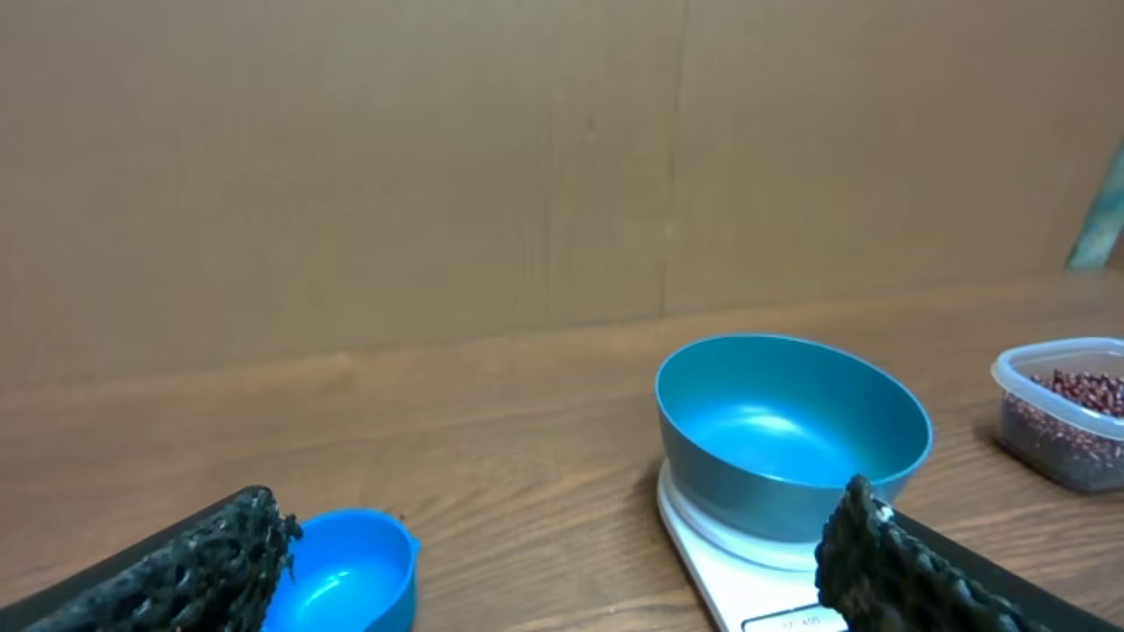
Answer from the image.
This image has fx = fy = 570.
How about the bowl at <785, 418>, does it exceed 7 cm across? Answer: yes
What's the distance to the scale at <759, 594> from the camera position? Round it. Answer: 33 cm
